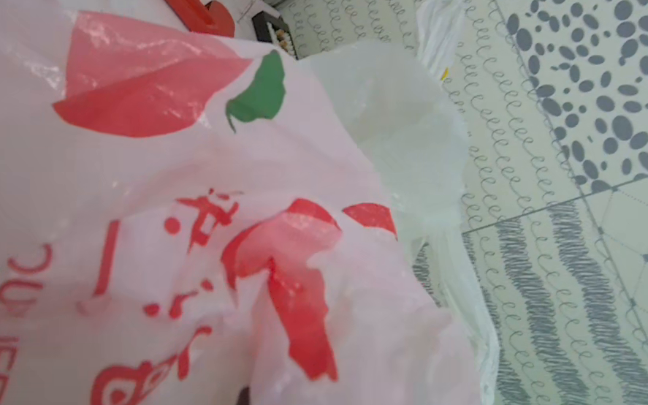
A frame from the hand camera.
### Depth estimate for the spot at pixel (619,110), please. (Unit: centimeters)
Estimated at 55.5 centimeters.

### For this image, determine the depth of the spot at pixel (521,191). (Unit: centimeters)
Its depth is about 59.3 centimeters.

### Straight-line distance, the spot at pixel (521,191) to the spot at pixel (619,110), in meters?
~0.123 meters

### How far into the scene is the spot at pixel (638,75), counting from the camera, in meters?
That's 0.548 meters.

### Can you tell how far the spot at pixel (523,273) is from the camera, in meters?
I'd say 0.591 meters.

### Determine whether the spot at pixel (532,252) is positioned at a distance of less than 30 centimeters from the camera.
no

